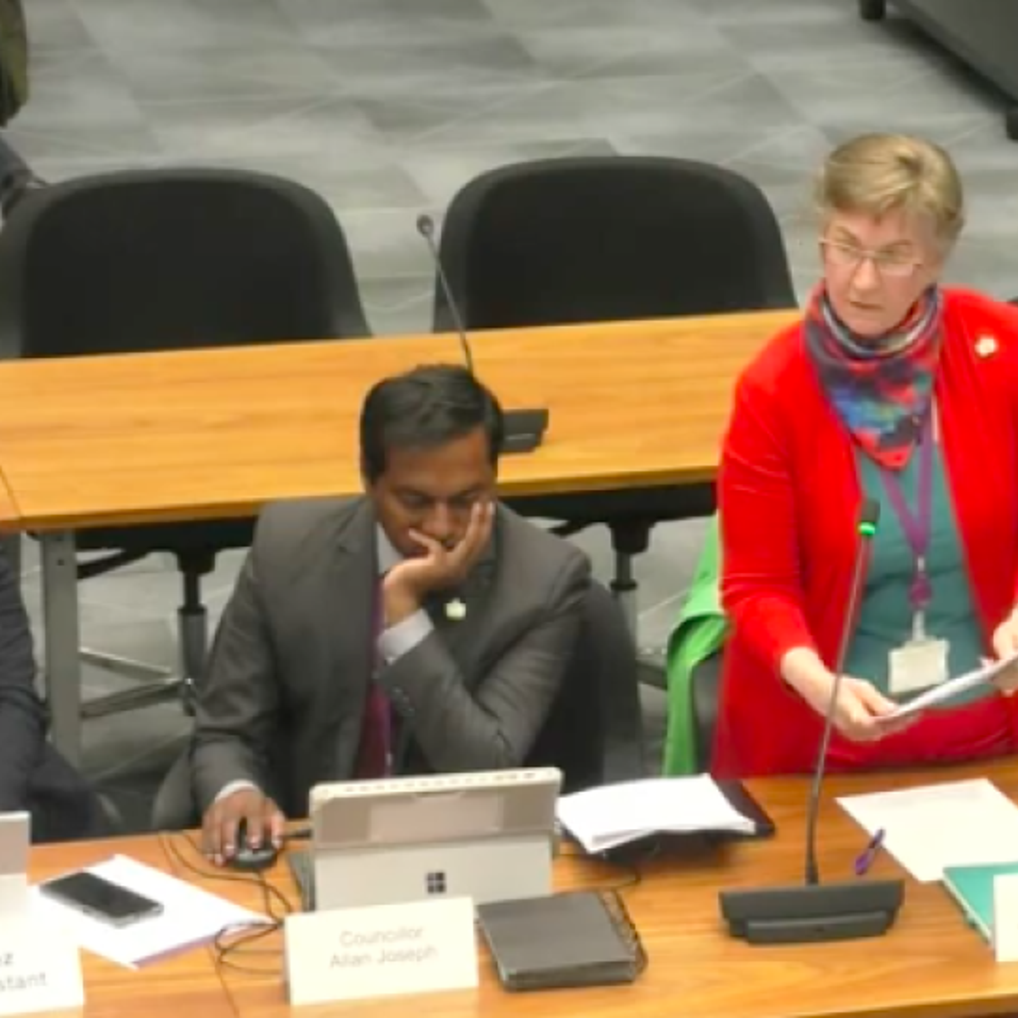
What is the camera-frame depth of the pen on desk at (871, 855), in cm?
715.6
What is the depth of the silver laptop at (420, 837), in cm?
661.7
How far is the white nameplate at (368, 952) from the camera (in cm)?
642.2
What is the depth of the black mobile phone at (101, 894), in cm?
692.2
